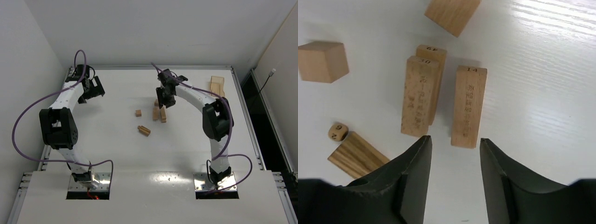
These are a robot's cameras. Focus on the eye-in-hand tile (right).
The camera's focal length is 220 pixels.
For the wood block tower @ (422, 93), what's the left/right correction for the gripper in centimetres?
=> 2.8 centimetres left.
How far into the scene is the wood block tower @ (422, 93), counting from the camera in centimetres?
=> ~18.9 centimetres.
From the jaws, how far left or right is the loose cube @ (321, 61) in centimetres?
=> 11.5 centimetres left.
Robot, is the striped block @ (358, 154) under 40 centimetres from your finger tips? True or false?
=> True.
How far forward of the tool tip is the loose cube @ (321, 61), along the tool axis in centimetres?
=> ~7.3 centimetres.
